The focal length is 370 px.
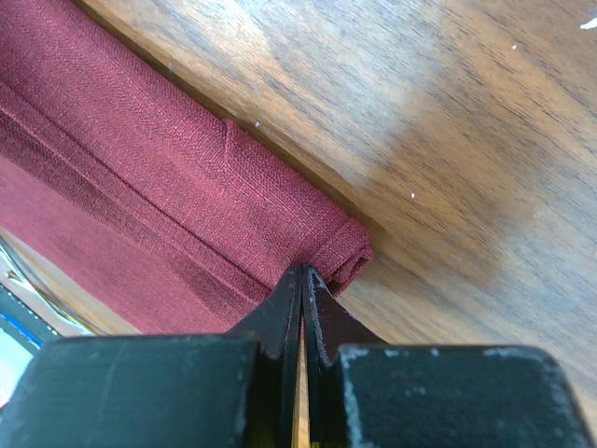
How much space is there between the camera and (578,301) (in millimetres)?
115

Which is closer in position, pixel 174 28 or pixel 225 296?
pixel 174 28

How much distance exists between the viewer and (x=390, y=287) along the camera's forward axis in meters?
0.147

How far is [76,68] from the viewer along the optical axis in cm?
14.9

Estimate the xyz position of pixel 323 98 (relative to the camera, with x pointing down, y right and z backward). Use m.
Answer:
(-0.043, 0.006, -0.120)

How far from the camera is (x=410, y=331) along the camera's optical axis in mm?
154

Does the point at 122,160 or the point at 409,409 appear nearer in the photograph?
the point at 409,409

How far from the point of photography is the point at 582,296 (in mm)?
113

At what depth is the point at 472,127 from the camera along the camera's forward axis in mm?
104

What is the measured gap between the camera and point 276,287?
0.386ft

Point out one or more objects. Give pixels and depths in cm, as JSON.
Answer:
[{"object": "maroon napkin", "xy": [187, 177], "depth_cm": 15.1}, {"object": "wooden desk", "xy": [448, 121], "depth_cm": 10.6}]

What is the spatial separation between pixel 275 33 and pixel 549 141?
0.087 m

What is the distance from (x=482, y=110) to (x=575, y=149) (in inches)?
1.00

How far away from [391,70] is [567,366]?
11.8 cm

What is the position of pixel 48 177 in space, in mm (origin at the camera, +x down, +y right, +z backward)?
(-25, -122, -172)

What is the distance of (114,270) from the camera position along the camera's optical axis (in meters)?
0.223

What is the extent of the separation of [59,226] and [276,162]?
0.174 meters

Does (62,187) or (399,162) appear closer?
(399,162)
